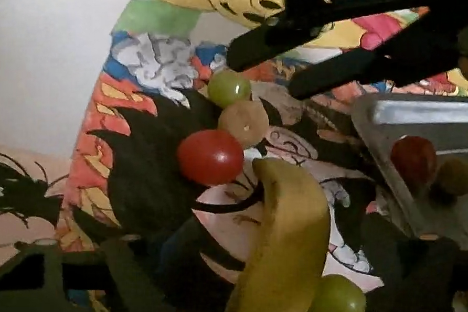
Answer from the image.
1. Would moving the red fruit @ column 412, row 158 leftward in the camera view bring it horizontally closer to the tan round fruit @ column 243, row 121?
yes
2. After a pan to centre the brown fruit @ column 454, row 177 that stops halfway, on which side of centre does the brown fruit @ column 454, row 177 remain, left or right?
right
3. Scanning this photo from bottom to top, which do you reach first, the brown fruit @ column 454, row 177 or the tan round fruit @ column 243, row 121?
the brown fruit
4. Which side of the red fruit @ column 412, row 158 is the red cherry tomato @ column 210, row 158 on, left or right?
left
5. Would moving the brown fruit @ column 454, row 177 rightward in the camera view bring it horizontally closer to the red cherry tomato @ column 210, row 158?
no
